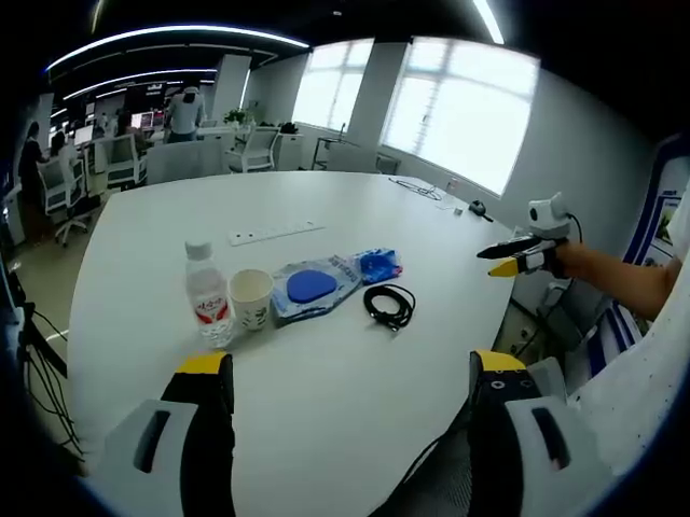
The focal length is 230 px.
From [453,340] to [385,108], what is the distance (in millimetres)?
3031

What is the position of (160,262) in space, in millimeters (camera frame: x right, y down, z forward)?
(-422, 14, 368)

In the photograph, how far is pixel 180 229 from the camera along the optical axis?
48.3cm

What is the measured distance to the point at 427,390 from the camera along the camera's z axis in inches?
12.07

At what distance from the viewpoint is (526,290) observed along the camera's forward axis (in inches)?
75.40

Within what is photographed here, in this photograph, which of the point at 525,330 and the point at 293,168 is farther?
the point at 293,168

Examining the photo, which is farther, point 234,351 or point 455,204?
point 455,204

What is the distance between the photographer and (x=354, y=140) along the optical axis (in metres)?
3.03

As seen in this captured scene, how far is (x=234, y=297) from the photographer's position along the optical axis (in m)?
0.28

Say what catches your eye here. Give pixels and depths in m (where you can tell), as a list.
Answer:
- coiled black cable (390, 306)
- paper cup (251, 299)
- blue packet (380, 265): 0.565 m
- water bottle (205, 307)
- white tabletop (323, 409): 0.251 m
- clear pouch (313, 291)

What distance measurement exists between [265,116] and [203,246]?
590.1 centimetres

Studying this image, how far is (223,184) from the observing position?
801 millimetres

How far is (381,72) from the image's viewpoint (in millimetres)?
2381

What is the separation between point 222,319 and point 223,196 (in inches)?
24.23

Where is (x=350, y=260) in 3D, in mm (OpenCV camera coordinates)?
(-1, 10, 539)

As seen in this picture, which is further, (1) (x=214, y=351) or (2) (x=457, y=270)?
(2) (x=457, y=270)

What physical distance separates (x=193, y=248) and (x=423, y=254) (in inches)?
25.40

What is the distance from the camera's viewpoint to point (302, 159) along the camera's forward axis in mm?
3630
